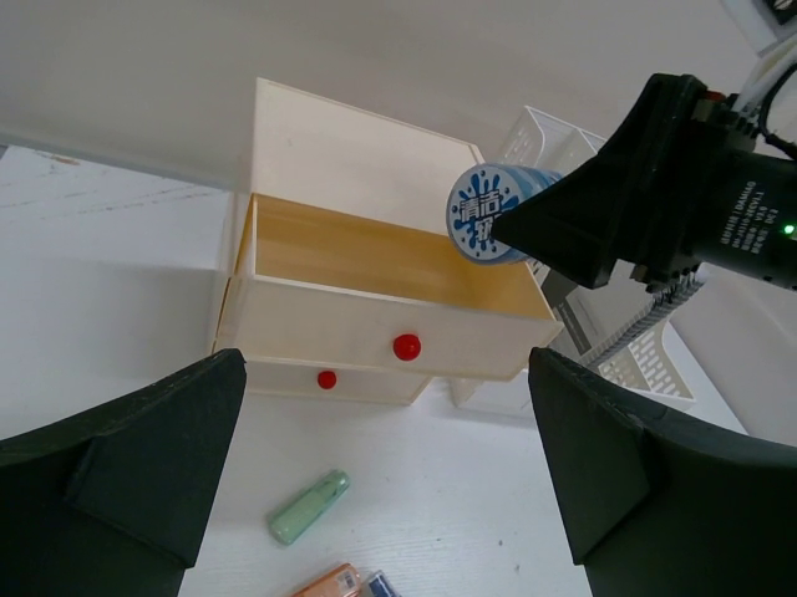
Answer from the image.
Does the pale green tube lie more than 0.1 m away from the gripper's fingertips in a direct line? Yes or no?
yes
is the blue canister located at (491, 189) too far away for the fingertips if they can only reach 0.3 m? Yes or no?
no
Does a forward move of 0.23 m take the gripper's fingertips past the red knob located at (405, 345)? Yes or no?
yes
